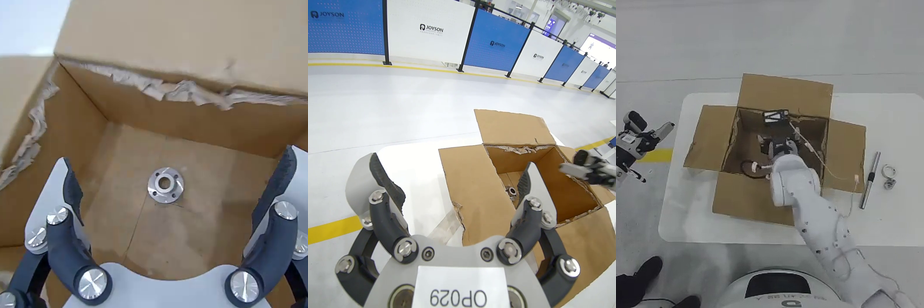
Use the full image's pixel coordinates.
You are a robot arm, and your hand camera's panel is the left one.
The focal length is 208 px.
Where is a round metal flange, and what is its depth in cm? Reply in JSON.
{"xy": [165, 184], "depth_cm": 32.2}
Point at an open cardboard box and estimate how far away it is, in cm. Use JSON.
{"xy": [214, 52], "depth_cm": 20.4}
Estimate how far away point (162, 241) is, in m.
0.30
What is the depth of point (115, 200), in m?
0.33
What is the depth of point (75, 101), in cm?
29.0
